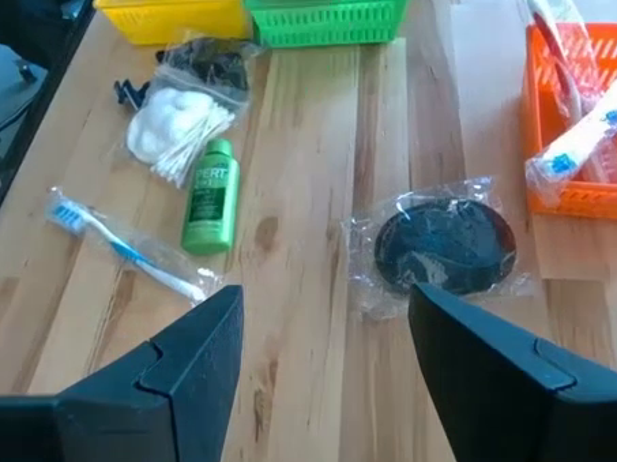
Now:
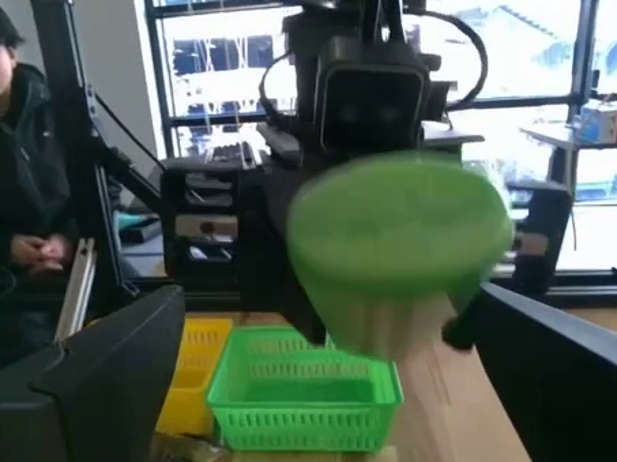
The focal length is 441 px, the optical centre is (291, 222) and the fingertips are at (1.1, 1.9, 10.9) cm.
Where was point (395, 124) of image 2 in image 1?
out of view
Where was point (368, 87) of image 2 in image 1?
out of view
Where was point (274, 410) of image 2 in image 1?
[303, 10]
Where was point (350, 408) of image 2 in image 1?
[369, 2]
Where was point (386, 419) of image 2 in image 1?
[399, 10]
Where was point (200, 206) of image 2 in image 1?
out of view
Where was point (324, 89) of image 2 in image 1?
out of view
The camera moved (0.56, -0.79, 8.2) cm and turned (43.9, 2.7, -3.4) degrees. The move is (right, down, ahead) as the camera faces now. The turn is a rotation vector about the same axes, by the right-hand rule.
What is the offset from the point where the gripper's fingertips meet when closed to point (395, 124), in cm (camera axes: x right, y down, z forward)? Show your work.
Same point in image 1: out of view, so can't triangulate
Estimated depth ≈ 20.7 cm
Right of the camera = (x - centre x) · depth / focal length = (395 - 291) · 20.7 / 441 = 4.9 cm
Down from the camera = (y - centre y) · depth / focal length = (124 - 222) · 20.7 / 441 = -4.6 cm
From the fingertips = (right, down, depth) - fingertips = (4.9, -4.6, 20.7) - (1.1, 1.9, 10.9) = (3.8, -6.5, 9.8) cm
Is that point where the fingertips would close? no
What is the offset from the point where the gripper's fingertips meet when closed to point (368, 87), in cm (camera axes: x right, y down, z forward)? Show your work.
Same point in image 1: out of view, so can't triangulate
Estimated depth ≈ 19.7 cm
Right of the camera = (x - centre x) · depth / focal length = (368 - 291) · 19.7 / 441 = 3.4 cm
Down from the camera = (y - centre y) · depth / focal length = (87 - 222) · 19.7 / 441 = -6.0 cm
From the fingertips = (right, down, depth) - fingertips = (3.4, -6.0, 19.7) - (1.1, 1.9, 10.9) = (2.3, -7.9, 8.8) cm
Is that point where the fingertips would close? no
